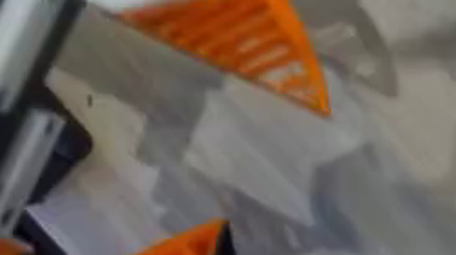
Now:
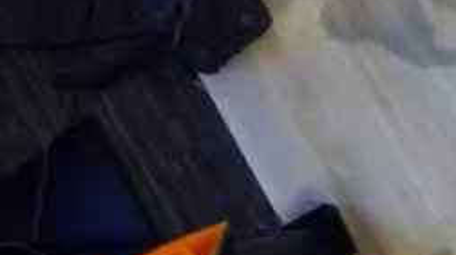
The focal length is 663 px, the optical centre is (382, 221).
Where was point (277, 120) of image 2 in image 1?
[126, 248]
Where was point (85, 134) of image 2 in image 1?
out of view
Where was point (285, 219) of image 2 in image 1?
out of view
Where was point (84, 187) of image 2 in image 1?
out of view
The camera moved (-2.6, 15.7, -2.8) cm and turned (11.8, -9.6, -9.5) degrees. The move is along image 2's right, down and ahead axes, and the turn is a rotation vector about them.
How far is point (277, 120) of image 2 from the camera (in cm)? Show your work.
In image 1: (126, 248)
Lens distortion: small
With the camera's turn undone = (126, 248) rotated by (-11.8, 9.6, 9.5) degrees = (230, 350)
Disparity in y = 350 - 120 = 230 px
Pixels from centre = 350 - 221 = 129 px
Depth = (focal length · move down - pixels from centre · move ahead) / disparity = (663 · 15.7 - 129 · (-2.8)) / 230 = (10409.1 - (-361.2)) / 230 = 10770.3 / 230 = 46.8 cm
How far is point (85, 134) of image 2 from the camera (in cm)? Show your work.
In image 1: out of view, so can't triangulate
Estimated depth ≈ 149.0 cm
